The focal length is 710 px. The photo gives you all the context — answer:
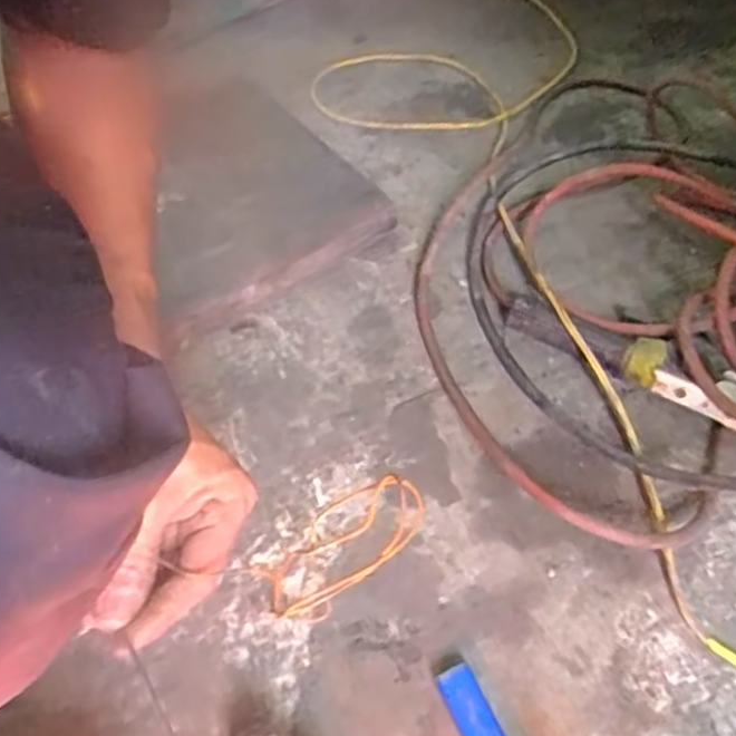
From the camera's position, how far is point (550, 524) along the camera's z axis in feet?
1.705

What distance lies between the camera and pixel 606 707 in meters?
0.447

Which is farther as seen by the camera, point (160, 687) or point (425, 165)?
point (425, 165)

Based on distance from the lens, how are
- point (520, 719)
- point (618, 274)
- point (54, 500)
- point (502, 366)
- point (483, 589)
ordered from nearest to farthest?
1. point (54, 500)
2. point (520, 719)
3. point (483, 589)
4. point (502, 366)
5. point (618, 274)

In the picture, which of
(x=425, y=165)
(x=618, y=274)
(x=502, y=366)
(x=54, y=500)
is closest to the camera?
(x=54, y=500)

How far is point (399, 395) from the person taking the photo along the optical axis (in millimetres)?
590

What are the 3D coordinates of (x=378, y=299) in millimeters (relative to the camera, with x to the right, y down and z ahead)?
(10, -64, 658)

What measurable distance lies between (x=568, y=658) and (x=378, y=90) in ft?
2.172

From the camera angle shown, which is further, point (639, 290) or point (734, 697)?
point (639, 290)

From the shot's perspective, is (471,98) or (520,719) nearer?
(520,719)

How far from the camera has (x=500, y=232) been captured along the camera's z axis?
0.687 metres

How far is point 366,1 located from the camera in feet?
3.264

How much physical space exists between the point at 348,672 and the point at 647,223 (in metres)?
0.505

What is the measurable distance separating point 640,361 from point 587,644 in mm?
222

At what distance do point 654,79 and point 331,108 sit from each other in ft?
1.428

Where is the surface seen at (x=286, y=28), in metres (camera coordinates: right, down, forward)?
(-0.111, -0.463, 0.952)

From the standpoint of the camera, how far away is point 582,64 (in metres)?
0.910

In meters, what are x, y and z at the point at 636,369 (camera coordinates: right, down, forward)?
(0.216, 0.001, 0.566)

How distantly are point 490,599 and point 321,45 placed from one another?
74.5 centimetres

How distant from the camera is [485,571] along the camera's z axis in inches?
19.63

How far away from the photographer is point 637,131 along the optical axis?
0.777 meters

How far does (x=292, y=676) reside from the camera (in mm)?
466

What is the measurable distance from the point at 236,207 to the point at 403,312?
185 millimetres
